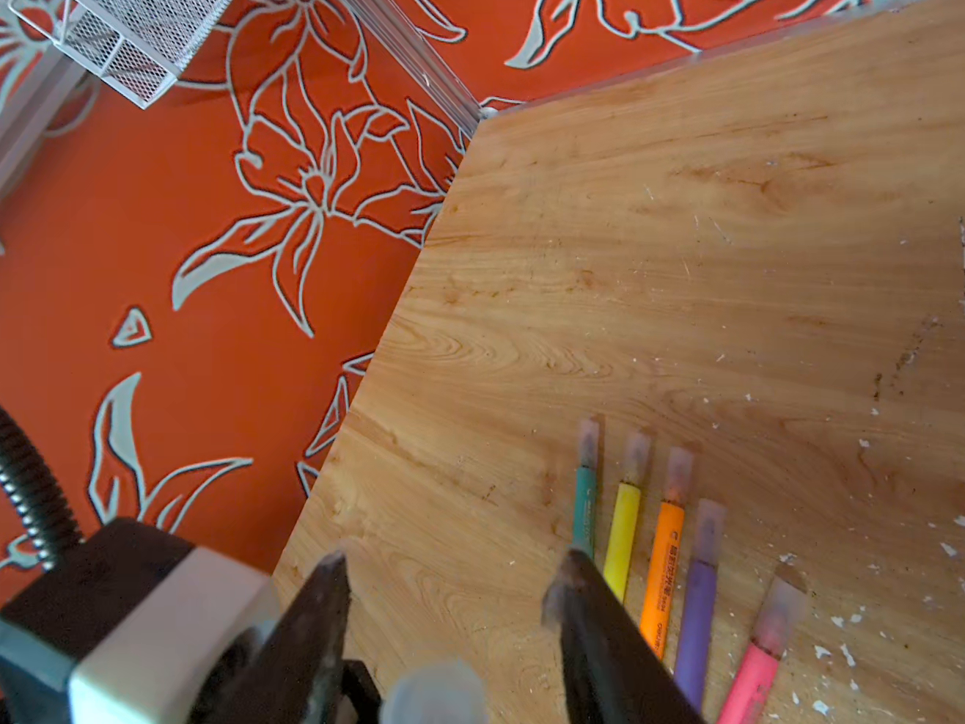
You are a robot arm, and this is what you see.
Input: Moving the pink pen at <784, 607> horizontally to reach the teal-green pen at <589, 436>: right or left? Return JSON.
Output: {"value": "left"}
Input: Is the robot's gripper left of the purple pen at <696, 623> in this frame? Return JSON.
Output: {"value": true}
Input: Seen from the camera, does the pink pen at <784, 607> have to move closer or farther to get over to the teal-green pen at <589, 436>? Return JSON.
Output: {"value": "farther"}
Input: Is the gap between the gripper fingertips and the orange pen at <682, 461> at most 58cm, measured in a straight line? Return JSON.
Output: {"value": true}
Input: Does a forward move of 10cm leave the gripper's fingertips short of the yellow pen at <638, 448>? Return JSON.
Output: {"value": true}
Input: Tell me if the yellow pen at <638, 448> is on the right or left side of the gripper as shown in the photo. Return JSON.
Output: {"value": "right"}
